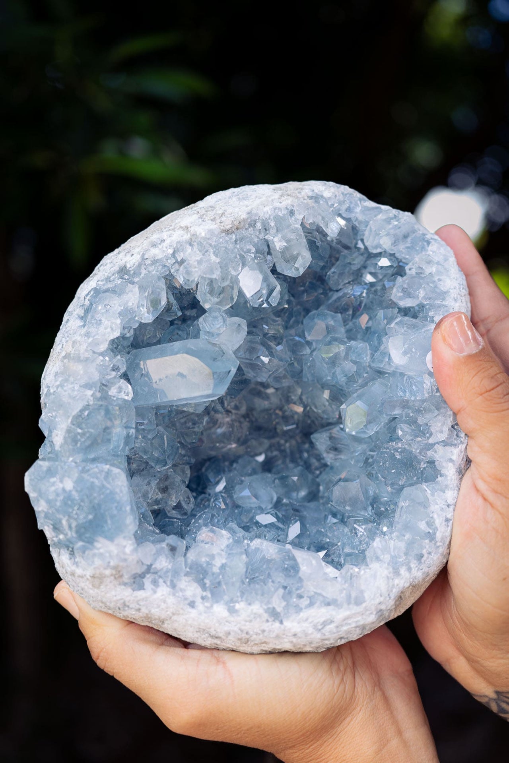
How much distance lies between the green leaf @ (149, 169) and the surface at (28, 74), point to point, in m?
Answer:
0.121m
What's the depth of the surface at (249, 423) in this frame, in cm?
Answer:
49.6cm
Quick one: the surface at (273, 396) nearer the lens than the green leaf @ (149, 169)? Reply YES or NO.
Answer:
YES
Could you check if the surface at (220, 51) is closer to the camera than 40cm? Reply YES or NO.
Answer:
NO
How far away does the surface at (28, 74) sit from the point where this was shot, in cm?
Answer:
60.7cm
